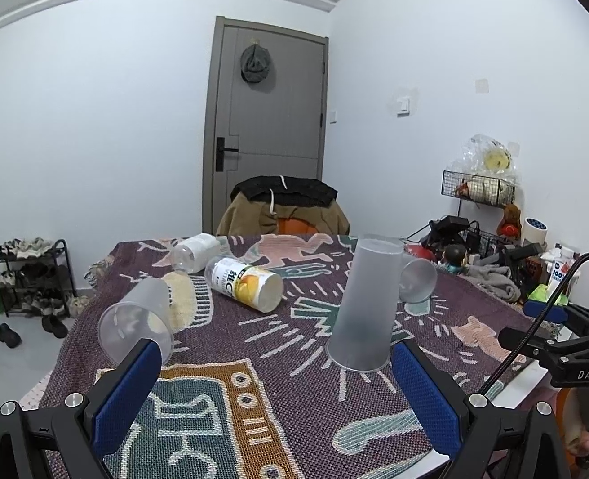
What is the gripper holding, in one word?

Nothing

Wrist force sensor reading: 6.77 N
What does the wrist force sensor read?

6.77 N

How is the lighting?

The room is evenly and brightly lit.

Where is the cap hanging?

On the grey door

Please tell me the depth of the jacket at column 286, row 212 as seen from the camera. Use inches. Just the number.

52.1

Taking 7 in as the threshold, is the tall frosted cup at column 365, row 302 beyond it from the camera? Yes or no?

yes

